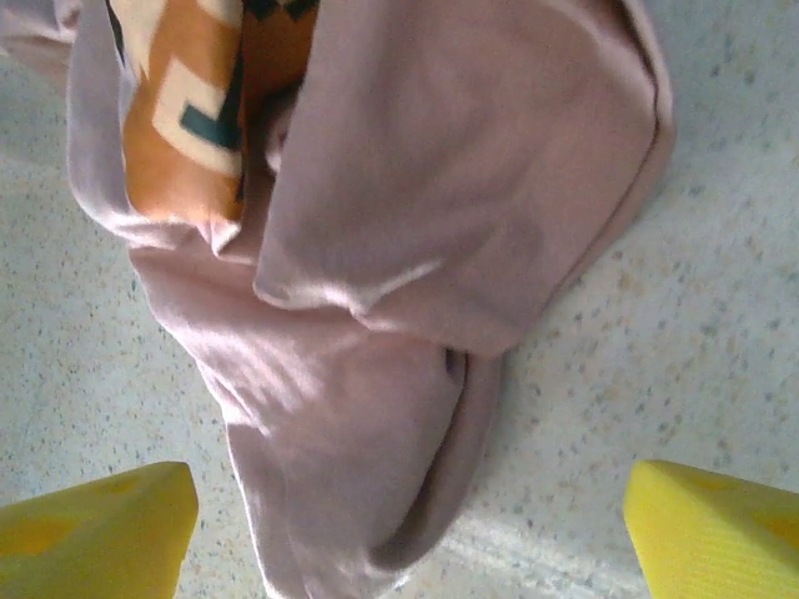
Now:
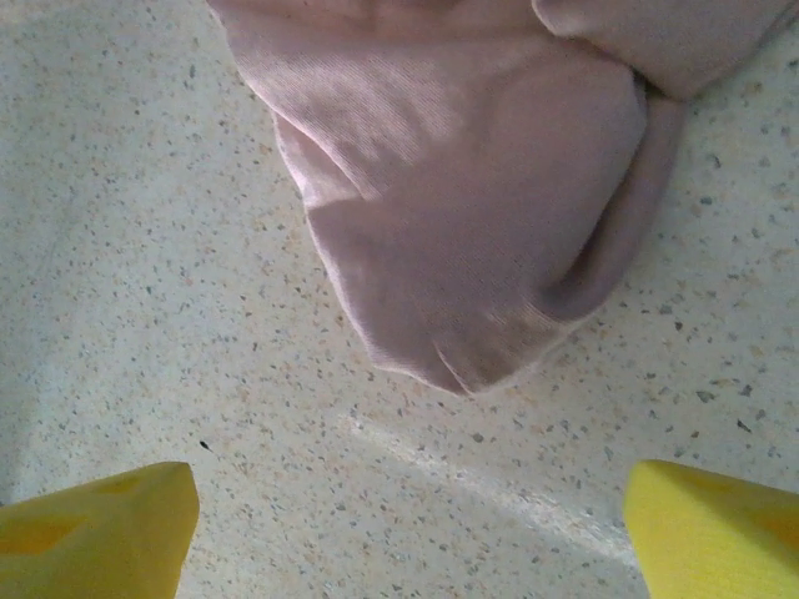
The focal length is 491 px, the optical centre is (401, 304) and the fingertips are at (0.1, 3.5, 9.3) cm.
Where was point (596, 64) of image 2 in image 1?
[414, 345]
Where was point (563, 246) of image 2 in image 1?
[391, 510]
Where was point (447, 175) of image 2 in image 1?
[316, 424]
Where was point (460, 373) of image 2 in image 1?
out of view
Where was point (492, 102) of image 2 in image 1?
[342, 370]
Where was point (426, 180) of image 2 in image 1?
[302, 424]
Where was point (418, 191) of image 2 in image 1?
[297, 434]
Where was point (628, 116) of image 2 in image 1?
[440, 390]
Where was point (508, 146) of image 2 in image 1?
[356, 408]
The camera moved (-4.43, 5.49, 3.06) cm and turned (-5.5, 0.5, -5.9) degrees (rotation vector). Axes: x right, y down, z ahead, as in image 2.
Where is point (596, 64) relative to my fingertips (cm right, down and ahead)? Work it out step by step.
In image 1: (414, 345)
Lens distortion: small
With the camera's turn undone = (414, 345) rotated by (5.5, -0.5, 5.9) degrees = (408, 299)
Shift in y = 299 - 64 = 235 px
Pixels from centre = 299 - 304 = -5 px
Depth = (focal length * move down - pixels from centre * move ahead) / shift = (491 * 5.49 - (-5) * 3.06) / 235 = (2695.59 - (-15.3)) / 235 = 2710.89 / 235 = 11.5 cm
Right of the camera: about 4.7 cm
Down from the camera: about -5.8 cm
Offset = (right, down, depth) - fingertips = (4.7, -5.8, 11.5) - (0.1, 3.5, 9.3) = (4.6, -9.3, 2.2) cm
Is that point where the fingertips would close? no
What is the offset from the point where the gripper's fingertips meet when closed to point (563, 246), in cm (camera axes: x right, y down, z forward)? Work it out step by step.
In image 1: (391, 510)
Lens distortion: small
With the camera's turn undone = (391, 510) rotated by (5.5, -0.5, 5.9) degrees = (369, 454)
Shift in y = 454 - 246 = 208 px
Pixels from centre = 454 - 304 = 150 px
Depth = (focal length * move down - pixels from centre * move ahead) / shift = (491 * 5.49 - 150 * 3.06) / 208 = (2695.59 - 459) / 208 = 2236.59 / 208 = 10.8 cm
Right of the camera = (x - centre x) * depth / focal length = (563 - 401) * 10.8 / 491 = 3.6 cm
Down from the camera = (y - centre y) * depth / focal length = (246 - 304) * 10.8 / 491 = -1.3 cm
Offset = (right, down, depth) - fingertips = (3.6, -1.3, 10.8) - (0.1, 3.5, 9.3) = (3.5, -4.8, 1.5) cm
Is that point where the fingertips would close? no
